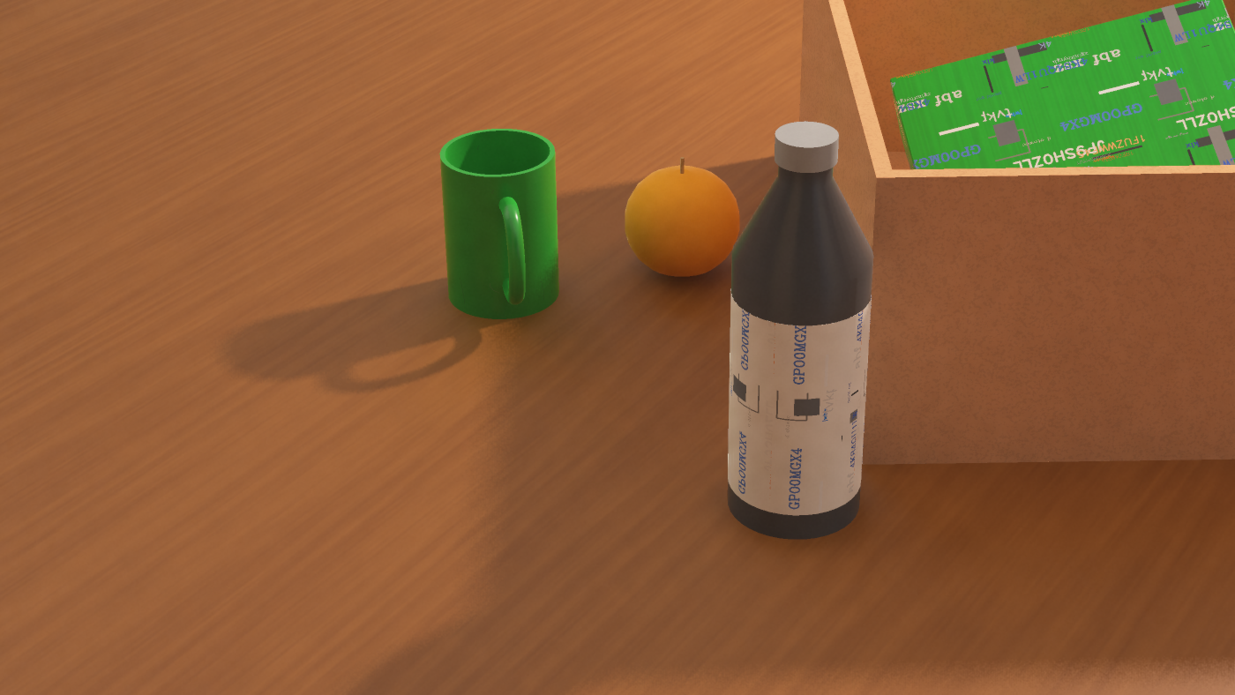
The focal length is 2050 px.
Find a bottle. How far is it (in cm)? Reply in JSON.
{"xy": [799, 347], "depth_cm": 98.7}
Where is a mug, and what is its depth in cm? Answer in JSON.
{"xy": [500, 222], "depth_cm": 121.3}
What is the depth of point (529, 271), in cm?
123.5
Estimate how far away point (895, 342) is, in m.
1.065
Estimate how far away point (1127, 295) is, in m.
1.052
